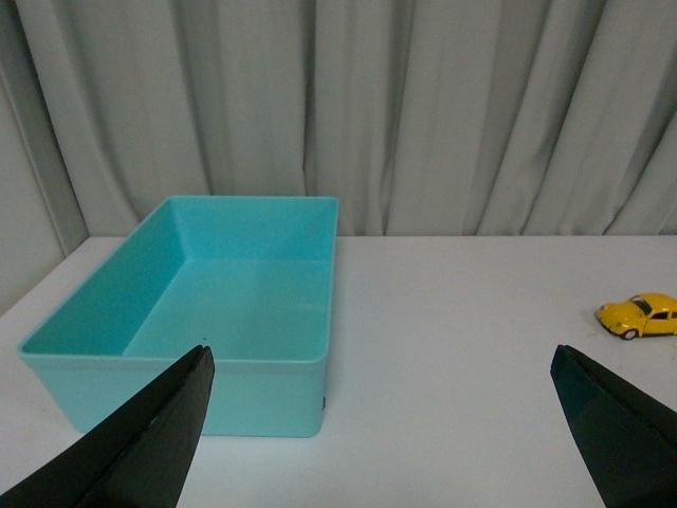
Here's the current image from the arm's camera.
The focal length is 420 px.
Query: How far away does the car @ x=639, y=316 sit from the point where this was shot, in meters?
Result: Maybe 0.47 m.
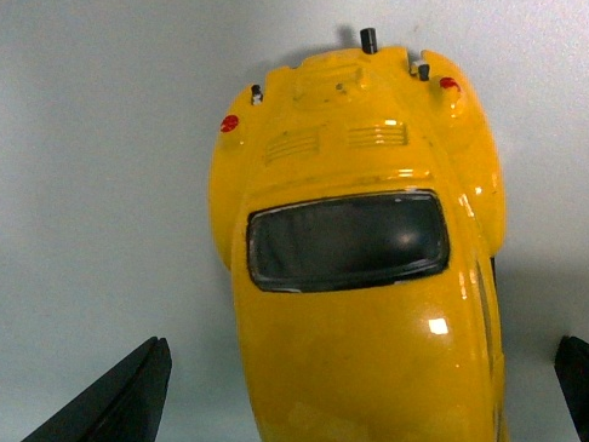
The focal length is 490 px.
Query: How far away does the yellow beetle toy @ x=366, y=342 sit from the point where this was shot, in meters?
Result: Maybe 0.06 m.
